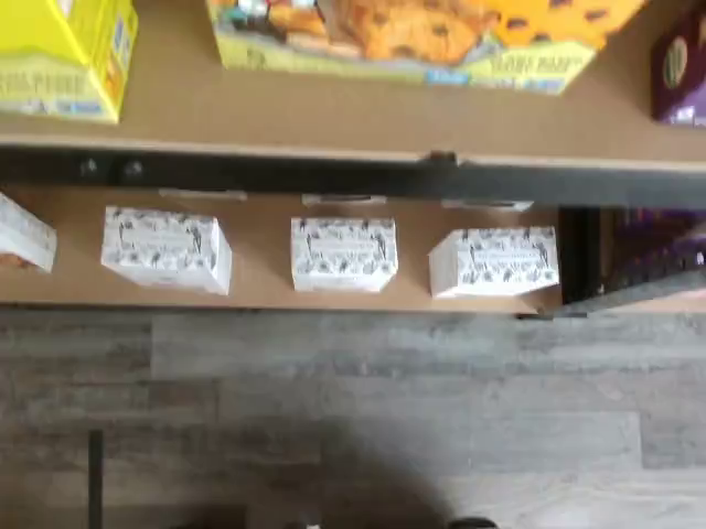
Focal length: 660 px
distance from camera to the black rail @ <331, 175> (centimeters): 32.0
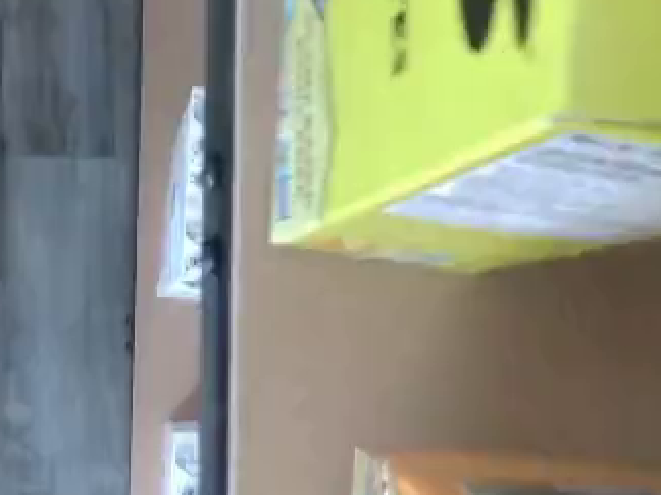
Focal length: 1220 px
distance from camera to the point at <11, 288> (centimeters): 96.2
